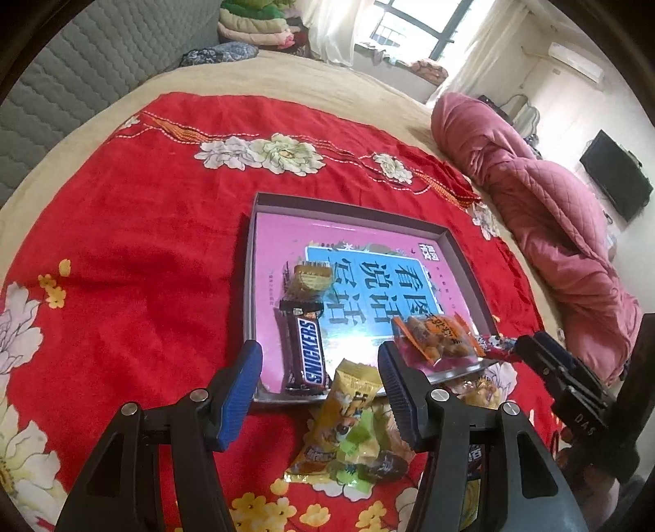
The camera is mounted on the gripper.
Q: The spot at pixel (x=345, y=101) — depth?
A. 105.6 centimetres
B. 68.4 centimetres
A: B
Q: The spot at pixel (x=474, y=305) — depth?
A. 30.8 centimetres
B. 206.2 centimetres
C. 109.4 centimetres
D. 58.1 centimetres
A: A
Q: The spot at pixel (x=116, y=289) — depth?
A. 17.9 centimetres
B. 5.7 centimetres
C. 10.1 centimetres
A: A
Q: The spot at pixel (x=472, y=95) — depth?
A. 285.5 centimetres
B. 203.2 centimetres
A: B
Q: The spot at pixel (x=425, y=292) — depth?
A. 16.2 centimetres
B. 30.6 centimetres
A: B
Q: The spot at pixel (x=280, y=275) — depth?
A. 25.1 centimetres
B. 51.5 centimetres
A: A
